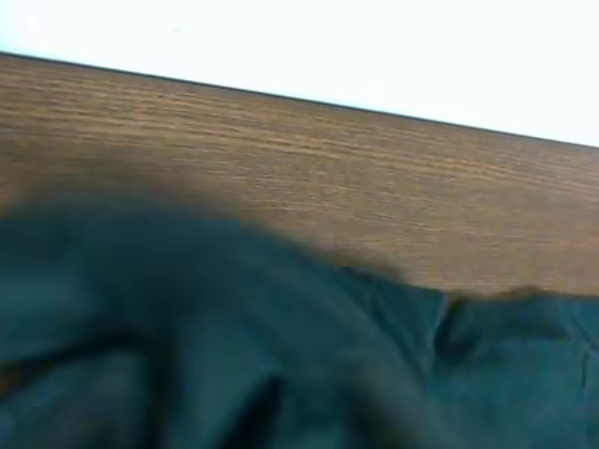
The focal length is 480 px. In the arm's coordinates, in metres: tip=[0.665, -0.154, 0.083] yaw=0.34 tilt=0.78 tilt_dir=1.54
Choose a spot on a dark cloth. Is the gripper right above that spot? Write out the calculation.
Dark cloth: at (219, 350)
Where the gripper would land: (163, 351)
Error right in the picture ≈ 0.019 m
Error up in the picture ≈ 0.001 m
Picture right, in the arm's axes = (cos(yaw), sin(yaw)) = (cos(0.34), sin(0.34)) = (0.943, 0.333)
Picture up, in the arm's axes = (-sin(yaw), cos(yaw)) = (-0.333, 0.943)
Move = error right · picture right + error up · picture up = 0.019 · (0.943, 0.333) + 0.001 · (-0.333, 0.943) = (0.018, 0.007) m
Target = tip + move = (0.665, -0.154) + (0.018, 0.007) = (0.683, -0.147) m
Distance to move = √(0.018² + 0.007²) = 0.019 m
Lined up (within 0.02 m)? 0.019 < 0.02, so yes
